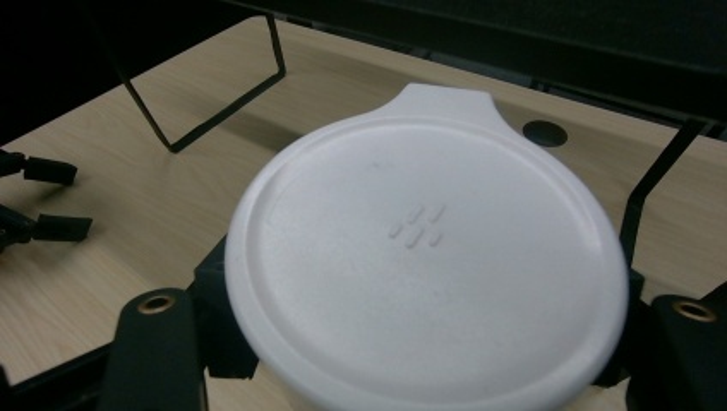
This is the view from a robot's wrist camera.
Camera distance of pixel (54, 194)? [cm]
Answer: Roughly 40.3 cm.
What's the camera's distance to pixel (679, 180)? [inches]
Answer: Roughly 15.0 in.
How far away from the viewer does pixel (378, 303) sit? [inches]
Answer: Roughly 2.6 in.
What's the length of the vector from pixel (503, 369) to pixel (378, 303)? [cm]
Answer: Roughly 2.2 cm.
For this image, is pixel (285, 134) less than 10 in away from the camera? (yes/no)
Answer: No.
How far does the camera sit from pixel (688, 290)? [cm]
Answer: Roughly 30.3 cm.
